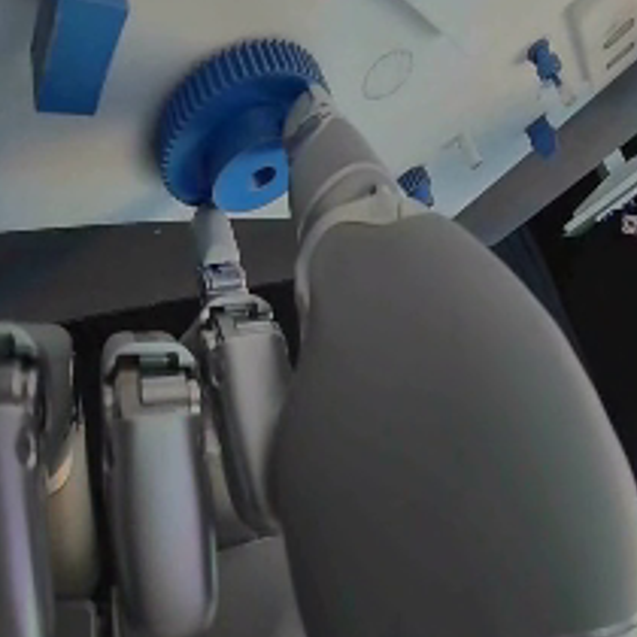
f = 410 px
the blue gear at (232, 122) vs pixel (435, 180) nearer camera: the blue gear at (232, 122)
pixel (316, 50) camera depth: 119 mm
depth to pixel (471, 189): 338 mm
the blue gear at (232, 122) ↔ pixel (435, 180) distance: 196 mm
